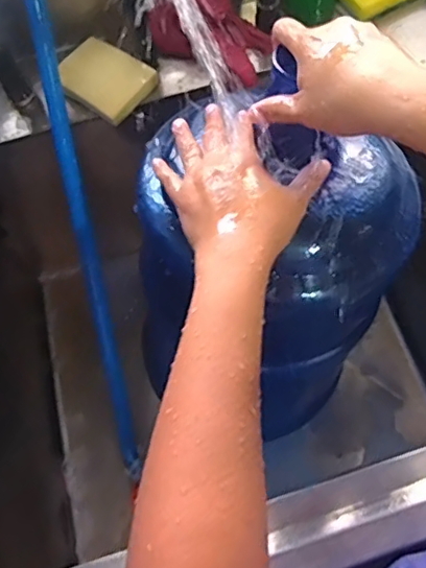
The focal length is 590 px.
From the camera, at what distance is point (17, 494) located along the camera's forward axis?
78.8cm

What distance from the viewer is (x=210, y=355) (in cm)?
37.6

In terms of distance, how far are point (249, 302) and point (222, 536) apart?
0.439 feet

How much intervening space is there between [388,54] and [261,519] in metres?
0.294

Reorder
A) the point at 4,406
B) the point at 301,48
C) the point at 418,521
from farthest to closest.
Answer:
1. the point at 4,406
2. the point at 418,521
3. the point at 301,48

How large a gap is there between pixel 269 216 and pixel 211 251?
4.9 cm

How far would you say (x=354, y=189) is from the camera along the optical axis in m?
0.481

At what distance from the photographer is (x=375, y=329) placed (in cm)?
87.9

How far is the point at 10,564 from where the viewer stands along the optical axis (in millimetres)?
723

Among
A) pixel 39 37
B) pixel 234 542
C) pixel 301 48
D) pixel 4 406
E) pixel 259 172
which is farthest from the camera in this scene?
pixel 4 406

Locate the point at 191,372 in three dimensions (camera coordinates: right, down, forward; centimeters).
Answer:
(-1.3, 5.1, 37.8)

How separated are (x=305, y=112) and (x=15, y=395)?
0.641 metres

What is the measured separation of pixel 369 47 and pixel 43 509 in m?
0.698

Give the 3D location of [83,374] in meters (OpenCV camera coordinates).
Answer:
(-0.189, 0.126, 0.909)

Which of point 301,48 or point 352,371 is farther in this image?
point 352,371

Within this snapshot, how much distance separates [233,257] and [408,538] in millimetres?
263

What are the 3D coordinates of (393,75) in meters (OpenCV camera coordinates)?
(0.114, -0.131, 0.355)

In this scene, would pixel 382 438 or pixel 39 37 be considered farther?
pixel 382 438

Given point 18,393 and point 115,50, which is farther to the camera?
point 18,393

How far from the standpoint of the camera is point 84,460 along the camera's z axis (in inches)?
34.09

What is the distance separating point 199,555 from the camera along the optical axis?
33.2 cm

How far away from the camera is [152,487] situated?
0.359 metres

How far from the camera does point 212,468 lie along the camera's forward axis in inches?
13.80
